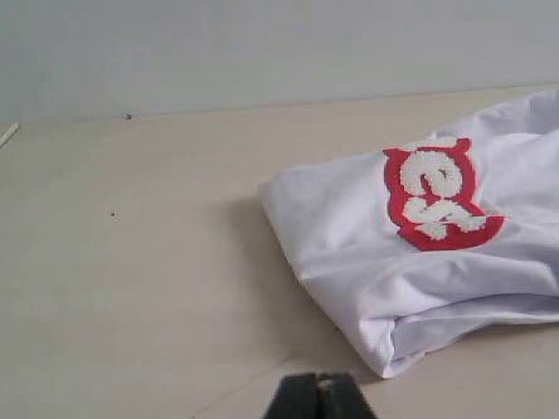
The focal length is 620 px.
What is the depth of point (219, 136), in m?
0.631
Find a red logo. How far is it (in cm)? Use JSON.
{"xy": [431, 179], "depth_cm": 45.8}
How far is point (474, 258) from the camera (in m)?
0.369
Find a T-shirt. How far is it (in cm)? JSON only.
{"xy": [531, 213], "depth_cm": 43.1}
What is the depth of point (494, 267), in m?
0.367
